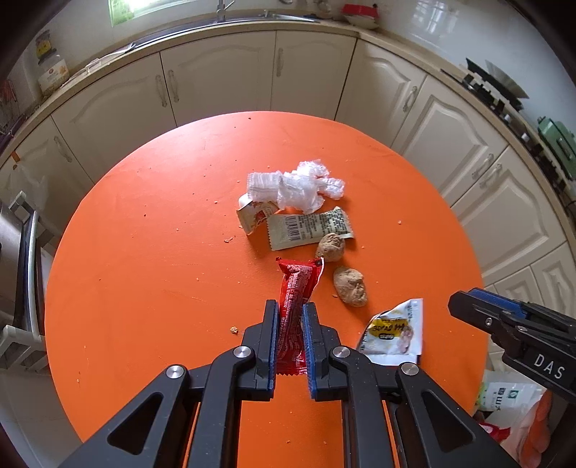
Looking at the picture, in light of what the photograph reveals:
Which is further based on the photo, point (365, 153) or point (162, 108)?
point (162, 108)

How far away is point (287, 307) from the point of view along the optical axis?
11.4 cm

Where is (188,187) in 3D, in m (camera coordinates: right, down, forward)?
(-0.123, -0.080, 0.249)

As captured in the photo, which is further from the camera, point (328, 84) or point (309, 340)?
point (328, 84)

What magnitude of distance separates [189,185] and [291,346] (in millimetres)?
231

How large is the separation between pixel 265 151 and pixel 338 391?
0.950ft

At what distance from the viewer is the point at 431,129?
26.52 inches

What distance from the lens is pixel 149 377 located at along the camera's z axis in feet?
0.528

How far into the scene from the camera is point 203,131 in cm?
29.5

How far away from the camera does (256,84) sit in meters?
0.729

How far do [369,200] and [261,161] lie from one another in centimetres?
14.6

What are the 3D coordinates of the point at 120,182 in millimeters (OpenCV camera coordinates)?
(-242, -101, 246)

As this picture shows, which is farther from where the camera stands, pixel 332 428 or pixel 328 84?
pixel 328 84

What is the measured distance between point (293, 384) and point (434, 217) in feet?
0.915

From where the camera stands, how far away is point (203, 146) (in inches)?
11.04

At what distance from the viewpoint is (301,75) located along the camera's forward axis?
2.544ft

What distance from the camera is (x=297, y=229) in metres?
0.231

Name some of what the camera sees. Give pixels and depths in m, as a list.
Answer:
- red wrapper (297, 288): 0.122 m
- round orange table (151, 252): 0.212 m
